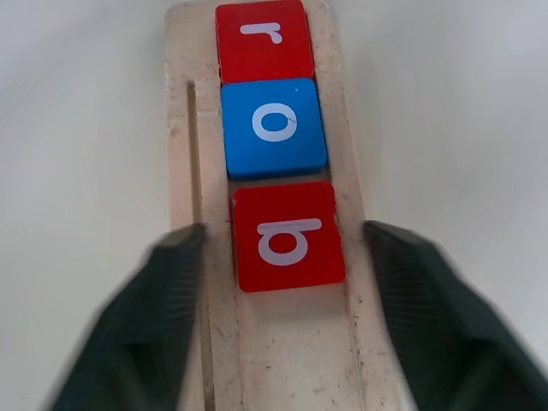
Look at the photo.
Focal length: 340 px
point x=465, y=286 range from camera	6.8 cm
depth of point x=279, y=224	9.9 cm
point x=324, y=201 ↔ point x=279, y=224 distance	1.5 cm
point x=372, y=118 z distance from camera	11.6 cm
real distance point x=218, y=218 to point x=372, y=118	6.2 cm
